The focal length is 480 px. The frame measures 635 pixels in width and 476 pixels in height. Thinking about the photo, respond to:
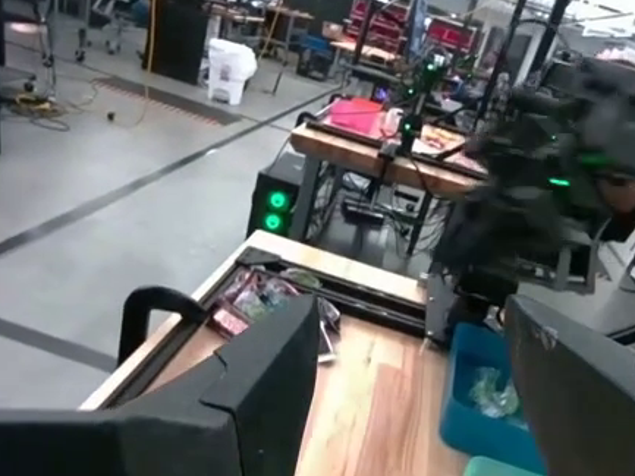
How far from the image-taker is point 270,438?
73mm

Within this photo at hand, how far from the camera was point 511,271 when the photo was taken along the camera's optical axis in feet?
2.161

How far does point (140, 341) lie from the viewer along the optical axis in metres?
0.655

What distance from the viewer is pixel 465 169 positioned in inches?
69.89

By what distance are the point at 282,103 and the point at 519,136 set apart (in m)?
5.891

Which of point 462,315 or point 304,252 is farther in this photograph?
point 304,252

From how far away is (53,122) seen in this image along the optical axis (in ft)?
12.470

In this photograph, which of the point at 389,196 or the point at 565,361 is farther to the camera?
the point at 389,196

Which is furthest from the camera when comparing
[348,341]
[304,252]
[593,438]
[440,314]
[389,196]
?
[389,196]

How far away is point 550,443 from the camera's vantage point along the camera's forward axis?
82mm

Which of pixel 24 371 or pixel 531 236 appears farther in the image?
pixel 24 371

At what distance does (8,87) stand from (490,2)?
4.571 metres

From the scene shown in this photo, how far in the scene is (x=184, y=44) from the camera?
5395mm

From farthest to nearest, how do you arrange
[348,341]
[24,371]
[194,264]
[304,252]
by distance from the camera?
[194,264]
[24,371]
[304,252]
[348,341]

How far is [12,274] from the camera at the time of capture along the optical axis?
6.856 feet

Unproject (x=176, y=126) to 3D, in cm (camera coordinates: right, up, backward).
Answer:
(-123.2, 99.0, -438.2)

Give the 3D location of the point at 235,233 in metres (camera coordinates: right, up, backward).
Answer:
(-0.466, 0.026, -2.838)

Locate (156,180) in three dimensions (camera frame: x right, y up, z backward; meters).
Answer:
(-1.046, 0.376, -3.261)

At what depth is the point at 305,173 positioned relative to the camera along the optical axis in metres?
1.842

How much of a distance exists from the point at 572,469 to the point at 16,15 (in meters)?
5.628

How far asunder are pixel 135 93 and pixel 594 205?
17.304ft

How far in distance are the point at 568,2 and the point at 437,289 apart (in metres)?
1.253

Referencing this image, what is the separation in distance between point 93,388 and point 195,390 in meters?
1.796
